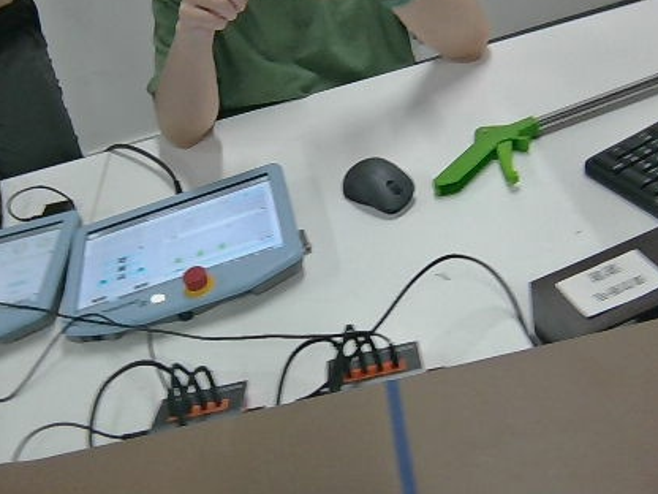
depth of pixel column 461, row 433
20.8 inches.
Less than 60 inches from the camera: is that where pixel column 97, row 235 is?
Yes
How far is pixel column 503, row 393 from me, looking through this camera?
It's about 21.5 inches away.
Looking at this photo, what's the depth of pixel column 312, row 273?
33.6 inches from the camera.
